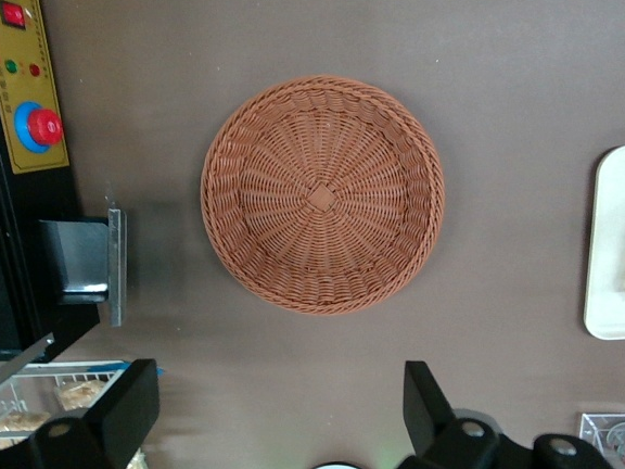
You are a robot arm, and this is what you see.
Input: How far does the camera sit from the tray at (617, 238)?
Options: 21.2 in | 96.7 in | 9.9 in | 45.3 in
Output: 21.2 in
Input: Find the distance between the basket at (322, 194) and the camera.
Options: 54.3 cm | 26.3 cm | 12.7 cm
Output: 54.3 cm
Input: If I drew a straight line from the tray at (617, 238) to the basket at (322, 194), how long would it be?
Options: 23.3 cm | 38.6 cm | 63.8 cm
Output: 38.6 cm
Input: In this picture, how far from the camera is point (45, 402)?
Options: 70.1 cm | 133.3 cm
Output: 70.1 cm
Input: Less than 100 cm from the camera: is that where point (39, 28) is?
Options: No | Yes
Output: Yes
